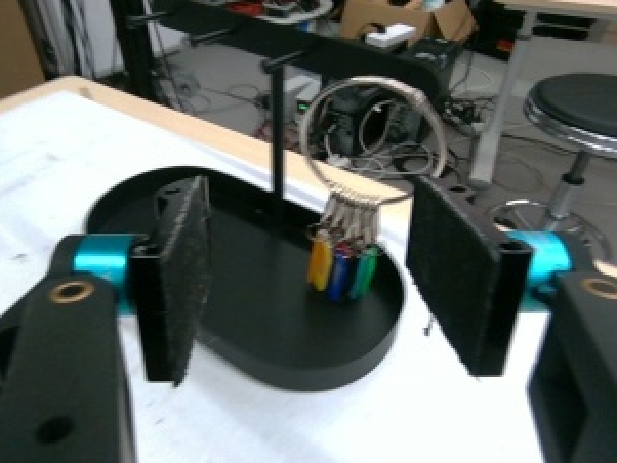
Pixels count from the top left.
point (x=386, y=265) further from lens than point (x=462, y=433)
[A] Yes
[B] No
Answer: A
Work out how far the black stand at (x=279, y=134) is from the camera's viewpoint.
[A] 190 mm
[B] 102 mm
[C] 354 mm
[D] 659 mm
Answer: C
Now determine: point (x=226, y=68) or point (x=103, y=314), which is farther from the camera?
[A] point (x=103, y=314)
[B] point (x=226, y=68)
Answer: B
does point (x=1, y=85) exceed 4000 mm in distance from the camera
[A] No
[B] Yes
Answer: A
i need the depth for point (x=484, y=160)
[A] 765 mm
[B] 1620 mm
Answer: B
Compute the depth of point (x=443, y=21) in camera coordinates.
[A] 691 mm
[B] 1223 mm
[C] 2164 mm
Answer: C
